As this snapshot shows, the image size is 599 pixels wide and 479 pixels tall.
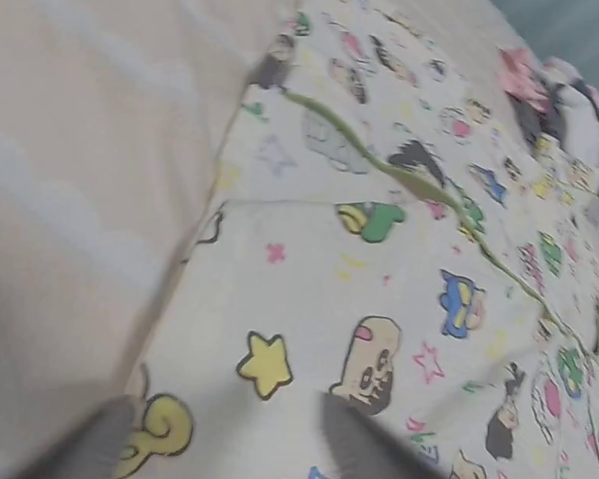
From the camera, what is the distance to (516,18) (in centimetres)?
133.7

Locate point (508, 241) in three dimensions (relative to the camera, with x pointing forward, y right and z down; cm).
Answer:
(32.3, 17.4, 0.4)

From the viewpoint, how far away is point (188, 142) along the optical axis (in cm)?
15.8

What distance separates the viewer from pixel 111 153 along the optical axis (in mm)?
134

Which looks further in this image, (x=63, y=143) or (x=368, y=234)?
(x=368, y=234)

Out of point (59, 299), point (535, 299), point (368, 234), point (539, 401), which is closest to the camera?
point (59, 299)

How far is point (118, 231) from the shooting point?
0.414 ft

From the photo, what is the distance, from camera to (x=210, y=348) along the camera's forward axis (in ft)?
0.399

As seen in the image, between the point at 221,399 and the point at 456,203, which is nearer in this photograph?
the point at 221,399

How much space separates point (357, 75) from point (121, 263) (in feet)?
0.735

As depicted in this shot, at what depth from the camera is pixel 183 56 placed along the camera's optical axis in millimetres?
175

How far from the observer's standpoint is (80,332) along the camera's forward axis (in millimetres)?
107

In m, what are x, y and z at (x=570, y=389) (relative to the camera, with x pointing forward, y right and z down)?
(0.317, 0.240, 0.133)

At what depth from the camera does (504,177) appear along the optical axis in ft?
1.261

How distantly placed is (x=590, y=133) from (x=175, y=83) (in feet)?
2.155

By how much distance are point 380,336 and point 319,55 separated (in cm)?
17.6

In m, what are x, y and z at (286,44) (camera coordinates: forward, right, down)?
(0.228, -0.005, -0.119)

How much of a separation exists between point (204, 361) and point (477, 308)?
0.185 meters

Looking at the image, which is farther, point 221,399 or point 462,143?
point 462,143

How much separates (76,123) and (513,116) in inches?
24.45

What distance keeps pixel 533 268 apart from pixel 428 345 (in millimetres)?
207

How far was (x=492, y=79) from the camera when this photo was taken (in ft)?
1.889

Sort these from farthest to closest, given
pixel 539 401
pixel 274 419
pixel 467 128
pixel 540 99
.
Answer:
1. pixel 540 99
2. pixel 467 128
3. pixel 539 401
4. pixel 274 419
